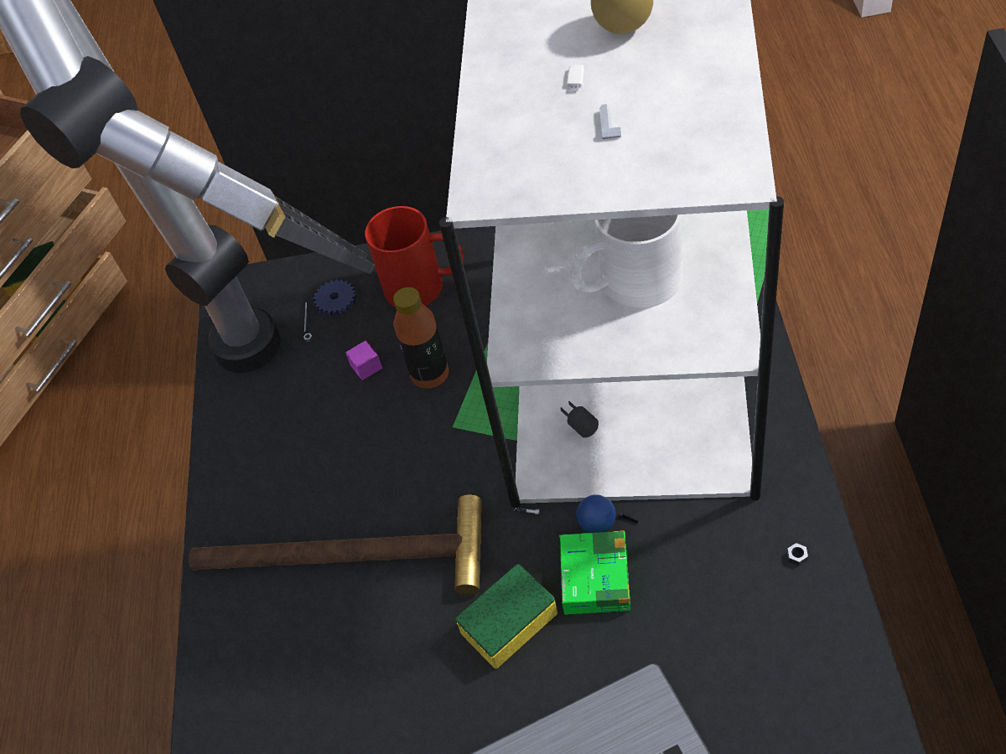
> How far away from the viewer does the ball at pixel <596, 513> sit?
roughly 1.26 metres
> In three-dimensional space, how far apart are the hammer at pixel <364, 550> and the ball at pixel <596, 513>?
roughly 0.26 metres
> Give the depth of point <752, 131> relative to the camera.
roughly 0.98 metres
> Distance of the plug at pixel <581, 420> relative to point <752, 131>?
roughly 0.46 metres
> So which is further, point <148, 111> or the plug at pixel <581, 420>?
point <148, 111>
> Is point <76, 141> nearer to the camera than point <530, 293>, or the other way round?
point <76, 141>
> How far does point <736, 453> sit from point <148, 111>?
roughly 2.14 metres
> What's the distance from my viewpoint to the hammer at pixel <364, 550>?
roughly 1.29 metres
